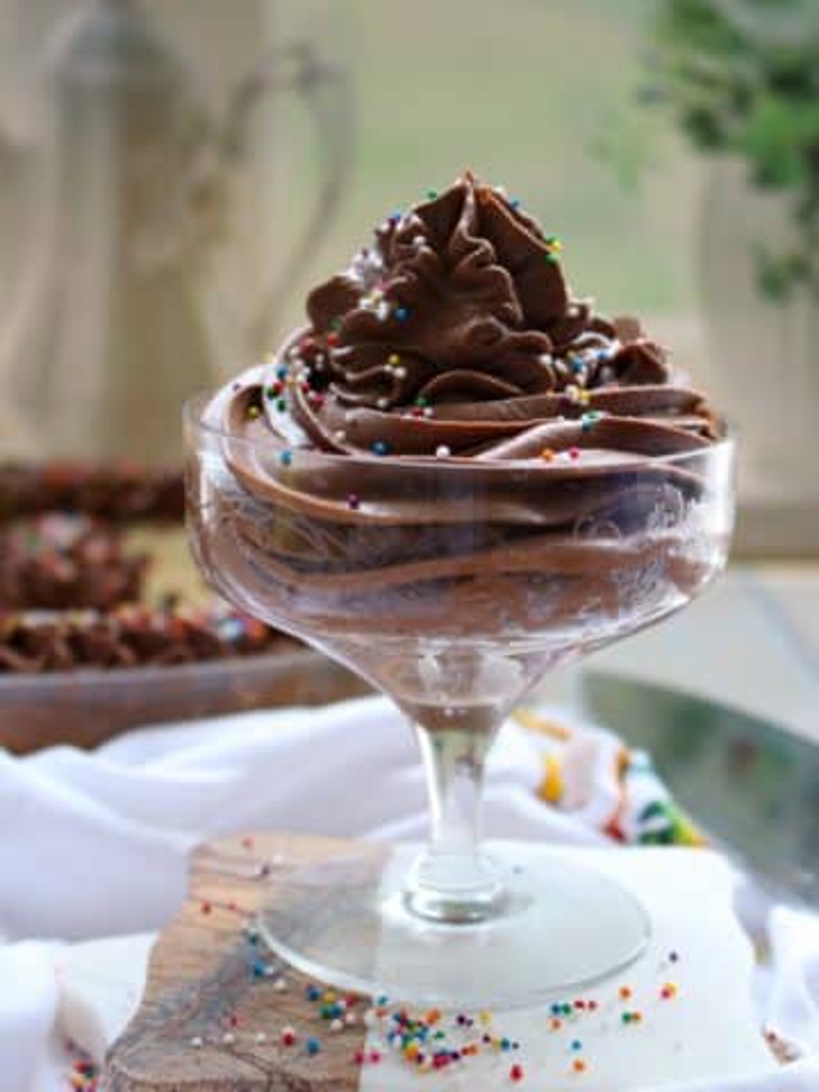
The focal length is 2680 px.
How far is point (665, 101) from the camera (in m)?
0.97
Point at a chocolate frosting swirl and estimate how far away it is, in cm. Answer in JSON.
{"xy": [472, 410], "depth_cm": 44.6}
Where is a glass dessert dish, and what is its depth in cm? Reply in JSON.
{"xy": [458, 572], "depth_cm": 42.1}
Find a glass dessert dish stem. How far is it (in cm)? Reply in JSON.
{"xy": [453, 831], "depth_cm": 48.6}
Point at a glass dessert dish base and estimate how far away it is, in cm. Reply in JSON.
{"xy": [456, 956], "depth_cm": 46.4}
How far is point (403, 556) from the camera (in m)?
0.42
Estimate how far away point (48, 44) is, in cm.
96.5
